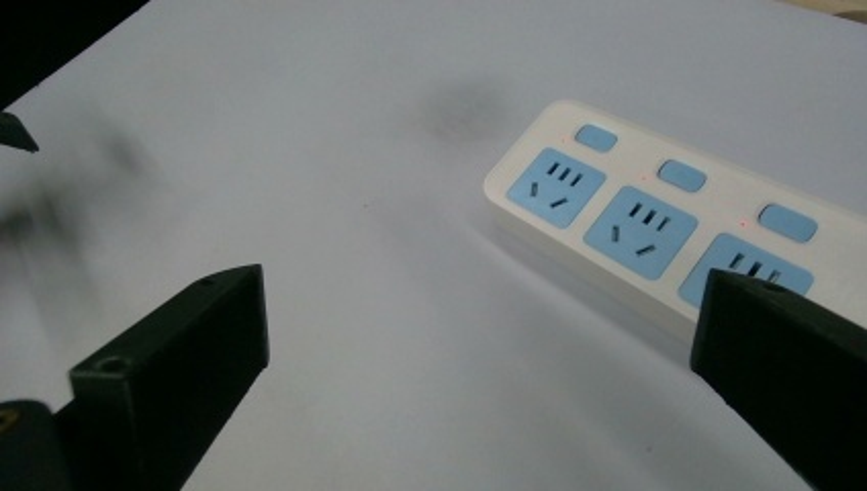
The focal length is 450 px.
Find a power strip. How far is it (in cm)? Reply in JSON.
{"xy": [645, 211], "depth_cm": 18.6}
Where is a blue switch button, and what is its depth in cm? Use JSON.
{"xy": [782, 219], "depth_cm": 17.0}
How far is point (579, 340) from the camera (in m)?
0.198
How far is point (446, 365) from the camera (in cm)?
21.0
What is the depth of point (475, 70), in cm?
29.0
